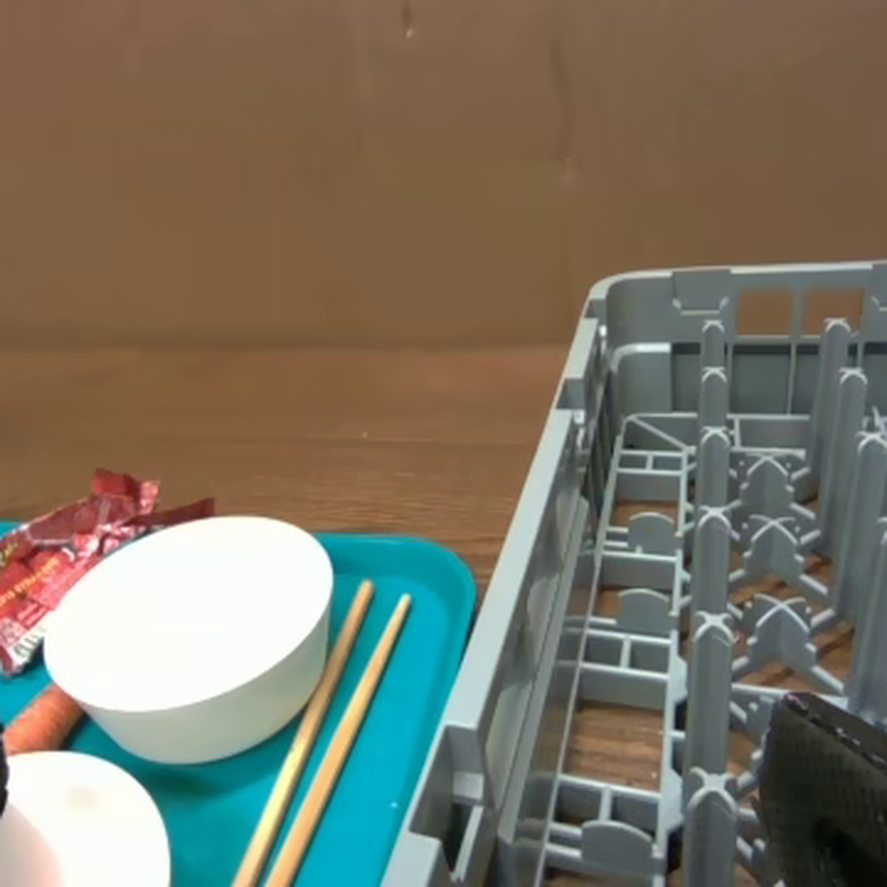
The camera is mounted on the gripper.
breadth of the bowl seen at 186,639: 11 centimeters
